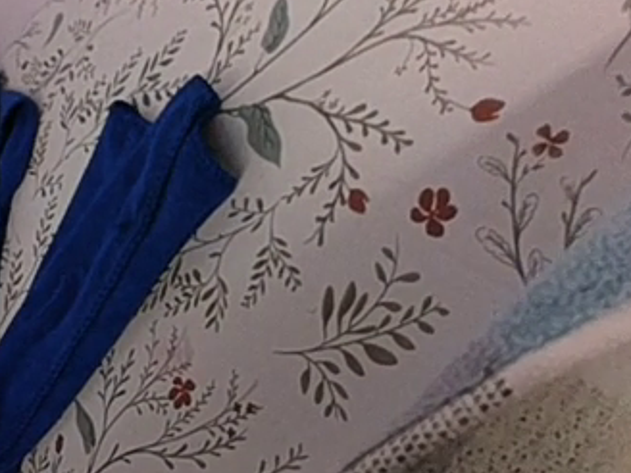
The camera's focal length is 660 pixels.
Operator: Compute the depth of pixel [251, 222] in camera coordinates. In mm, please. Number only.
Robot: 265
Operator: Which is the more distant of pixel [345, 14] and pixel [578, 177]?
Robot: pixel [345, 14]
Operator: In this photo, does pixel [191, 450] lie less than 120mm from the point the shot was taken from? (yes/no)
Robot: No
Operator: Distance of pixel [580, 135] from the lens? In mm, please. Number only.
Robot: 195
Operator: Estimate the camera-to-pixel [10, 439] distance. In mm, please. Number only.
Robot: 306
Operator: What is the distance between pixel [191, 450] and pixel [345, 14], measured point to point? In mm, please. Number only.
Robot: 191
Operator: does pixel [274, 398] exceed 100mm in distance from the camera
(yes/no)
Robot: Yes
